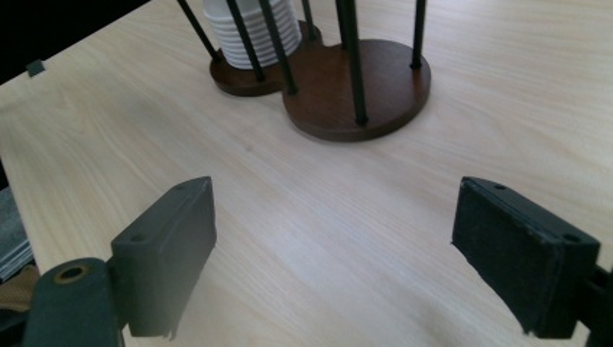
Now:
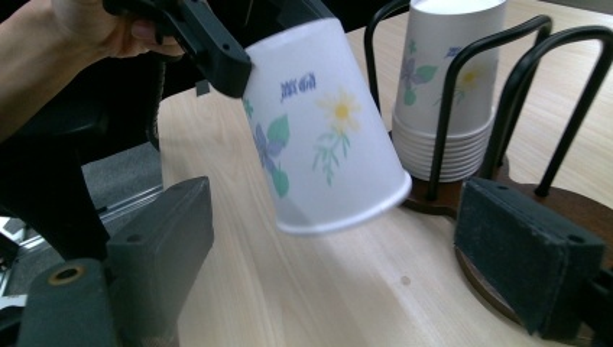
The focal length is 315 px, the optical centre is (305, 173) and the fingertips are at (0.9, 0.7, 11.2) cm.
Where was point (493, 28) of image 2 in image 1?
out of view
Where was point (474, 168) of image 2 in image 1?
[292, 46]
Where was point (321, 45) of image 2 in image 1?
out of view
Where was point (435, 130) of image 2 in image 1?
[230, 12]
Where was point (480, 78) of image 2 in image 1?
out of view
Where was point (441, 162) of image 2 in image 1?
[252, 45]
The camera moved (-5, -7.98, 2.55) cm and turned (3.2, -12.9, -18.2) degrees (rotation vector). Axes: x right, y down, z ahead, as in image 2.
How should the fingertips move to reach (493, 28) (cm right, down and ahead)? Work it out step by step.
In image 1: out of view, so can't triangulate
Depth ~ 17.5 cm
Right of the camera = (x - centre x) * depth / focal length = (493 - 305) * 17.5 / 315 = 10.4 cm
Down from the camera = (y - centre y) * depth / focal length = (28 - 173) * 17.5 / 315 = -8.1 cm
Offset = (right, down, depth) - fingertips = (10.4, -8.1, 17.5) - (0.9, 0.7, 11.2) = (9.5, -8.8, 6.3) cm
If I closed now, would that point be between the fingertips? no
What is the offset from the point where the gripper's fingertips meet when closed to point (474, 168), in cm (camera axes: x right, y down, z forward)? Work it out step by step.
In image 1: (292, 46)
Lens distortion: small
With the camera's turn undone = (292, 46) rotated by (-3.2, 12.9, 18.2) degrees = (400, 76)
Shift in y = 76 - 168 = -92 px
Pixels from centre = 76 - 173 = -97 px
Depth = (focal length * move down - pixels from centre * move ahead) / shift = (315 * (-7.98) - (-97) * 2.55) / (-92) = (-2513.7 - (-247.35)) / (-92) = -2266.35 / (-92) = 24.6 cm
Right of the camera = (x - centre x) * depth / focal length = (474 - 305) * 24.6 / 315 = 13.2 cm
Down from the camera = (y - centre y) * depth / focal length = (168 - 173) * 24.6 / 315 = -0.4 cm
Offset = (right, down, depth) - fingertips = (13.2, -0.4, 24.6) - (0.9, 0.7, 11.2) = (12.3, -1.1, 13.4) cm
If I closed now, would that point be between the fingertips? no
